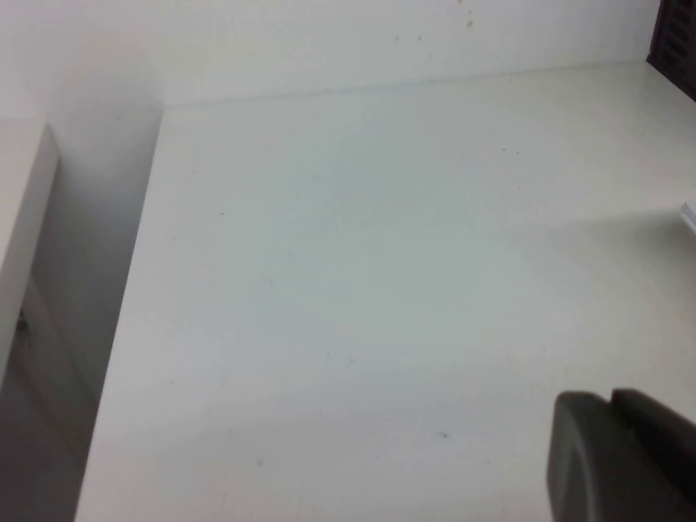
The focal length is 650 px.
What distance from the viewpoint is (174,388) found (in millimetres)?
339

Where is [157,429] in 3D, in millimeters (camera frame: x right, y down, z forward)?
(-91, 77, 320)

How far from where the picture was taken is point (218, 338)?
0.36 metres

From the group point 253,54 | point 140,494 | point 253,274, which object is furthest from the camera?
point 253,54

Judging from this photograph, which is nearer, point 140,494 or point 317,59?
point 140,494

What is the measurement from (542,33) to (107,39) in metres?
0.37

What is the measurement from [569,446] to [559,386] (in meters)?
0.24

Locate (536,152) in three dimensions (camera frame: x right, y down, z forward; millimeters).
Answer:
(144, -88, 495)

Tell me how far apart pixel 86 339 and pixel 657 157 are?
2.014ft

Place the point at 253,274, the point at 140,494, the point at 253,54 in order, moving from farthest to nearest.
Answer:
the point at 253,54 → the point at 253,274 → the point at 140,494

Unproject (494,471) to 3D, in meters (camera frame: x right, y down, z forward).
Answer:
(0.067, 0.089, 0.294)

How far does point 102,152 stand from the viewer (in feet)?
2.01

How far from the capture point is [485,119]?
539mm

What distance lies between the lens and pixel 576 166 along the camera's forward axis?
476 mm

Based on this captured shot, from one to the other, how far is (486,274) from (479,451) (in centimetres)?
12.5

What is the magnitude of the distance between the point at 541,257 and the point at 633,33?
1.001 ft

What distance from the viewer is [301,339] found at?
36.1cm

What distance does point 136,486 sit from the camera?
296 mm

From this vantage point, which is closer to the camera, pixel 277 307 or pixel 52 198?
pixel 277 307

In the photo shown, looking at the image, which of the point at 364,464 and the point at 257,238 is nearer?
the point at 364,464

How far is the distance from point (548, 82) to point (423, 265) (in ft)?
0.90

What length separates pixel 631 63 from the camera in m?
0.60

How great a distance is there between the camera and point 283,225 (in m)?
0.44
